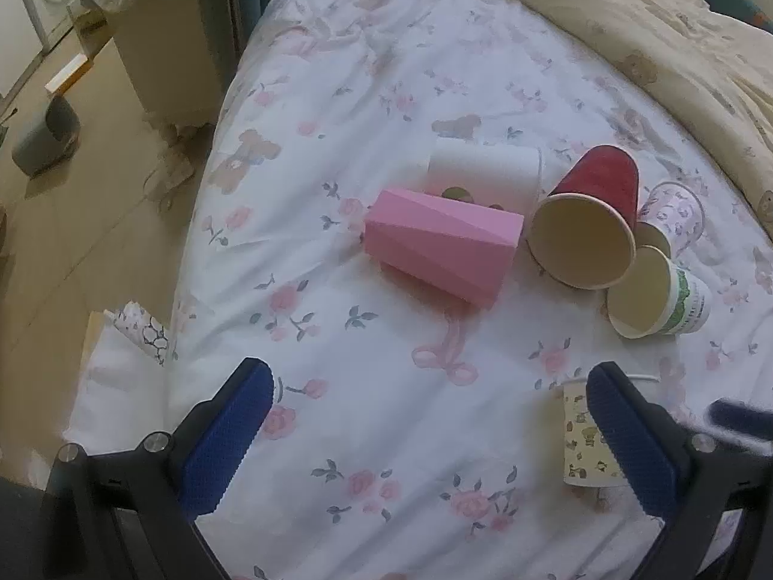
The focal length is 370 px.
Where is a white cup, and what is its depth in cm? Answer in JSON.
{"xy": [486, 168], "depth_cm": 25.6}
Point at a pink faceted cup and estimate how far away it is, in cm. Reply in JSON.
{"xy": [441, 244], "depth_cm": 22.7}
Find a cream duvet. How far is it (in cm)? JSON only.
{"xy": [696, 33], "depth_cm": 57.3}
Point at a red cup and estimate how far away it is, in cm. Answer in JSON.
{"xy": [592, 226], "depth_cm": 24.2}
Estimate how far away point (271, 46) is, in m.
0.34
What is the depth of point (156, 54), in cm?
53.7
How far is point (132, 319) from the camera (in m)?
0.47
